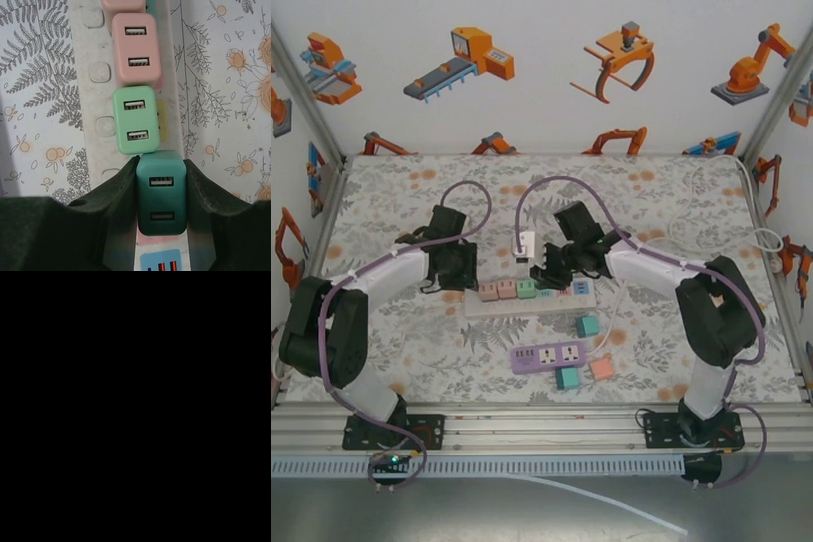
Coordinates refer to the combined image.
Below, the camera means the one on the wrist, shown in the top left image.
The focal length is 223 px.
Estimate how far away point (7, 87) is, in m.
0.192
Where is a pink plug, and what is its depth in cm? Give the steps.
Position in the image: (135, 48)
Endpoints: (132, 13), (140, 83)
Size in the image = √((140 - 132)² + (83 - 13)²) = 70 px
Real size ≈ 4.0 cm
Depth = focal length · real size / size in the image = 223 · 4.0 / 70 = 12.7 cm
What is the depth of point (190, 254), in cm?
11.8
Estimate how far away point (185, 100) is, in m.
0.210
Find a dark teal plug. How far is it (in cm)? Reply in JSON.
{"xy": [161, 195], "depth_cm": 11.3}
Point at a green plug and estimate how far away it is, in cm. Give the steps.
Position in the image: (134, 119)
Endpoints: (115, 122), (158, 118)
Size in the image = √((158 - 115)² + (122 - 118)²) = 43 px
Real size ≈ 2.5 cm
Depth = focal length · real size / size in the image = 223 · 2.5 / 43 = 13.0 cm
